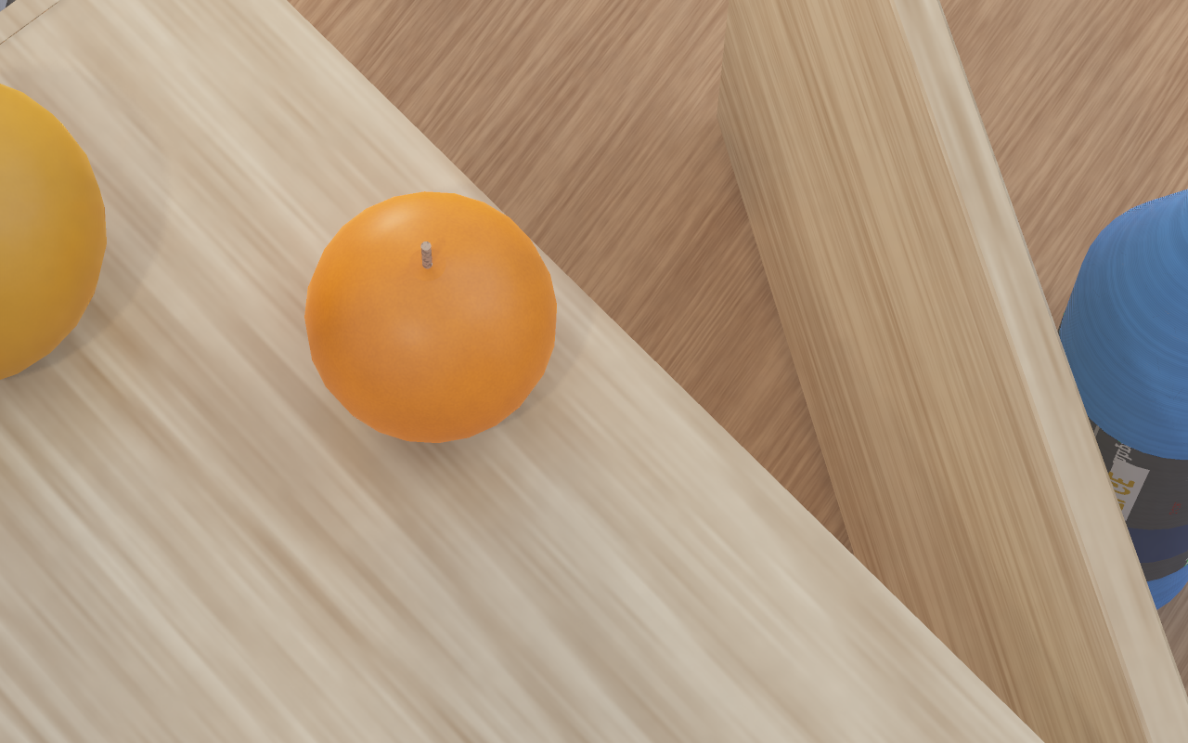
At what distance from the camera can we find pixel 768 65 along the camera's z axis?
3.469 feet

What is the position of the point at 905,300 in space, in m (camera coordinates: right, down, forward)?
(0.096, -0.022, 0.932)

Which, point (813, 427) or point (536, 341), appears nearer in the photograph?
point (536, 341)

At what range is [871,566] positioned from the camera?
1.08m

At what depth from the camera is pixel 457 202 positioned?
776 mm

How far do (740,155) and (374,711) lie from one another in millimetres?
427

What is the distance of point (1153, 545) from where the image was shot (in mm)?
1028

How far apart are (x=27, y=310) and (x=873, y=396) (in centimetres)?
34.2

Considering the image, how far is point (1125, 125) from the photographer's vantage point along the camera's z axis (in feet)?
3.89

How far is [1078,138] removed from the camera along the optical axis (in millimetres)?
1182

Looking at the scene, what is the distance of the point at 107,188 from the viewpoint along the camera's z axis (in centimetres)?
83.6

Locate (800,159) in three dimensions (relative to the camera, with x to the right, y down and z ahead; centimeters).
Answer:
(7.1, -7.3, 104.0)

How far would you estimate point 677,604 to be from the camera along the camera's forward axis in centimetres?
78.7

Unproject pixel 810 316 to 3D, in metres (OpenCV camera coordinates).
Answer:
(0.078, -0.020, 1.084)

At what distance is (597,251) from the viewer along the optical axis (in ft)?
3.80

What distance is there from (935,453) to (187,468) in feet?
0.83

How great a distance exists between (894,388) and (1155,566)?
0.14 m

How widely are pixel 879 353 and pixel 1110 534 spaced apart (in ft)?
0.65

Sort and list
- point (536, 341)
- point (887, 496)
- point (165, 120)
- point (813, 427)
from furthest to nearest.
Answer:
point (813, 427), point (887, 496), point (165, 120), point (536, 341)

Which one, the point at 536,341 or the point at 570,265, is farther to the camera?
the point at 570,265

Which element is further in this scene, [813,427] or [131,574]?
[813,427]

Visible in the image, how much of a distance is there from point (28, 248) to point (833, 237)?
1.117 feet

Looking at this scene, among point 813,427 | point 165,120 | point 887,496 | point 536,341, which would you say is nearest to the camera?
point 536,341
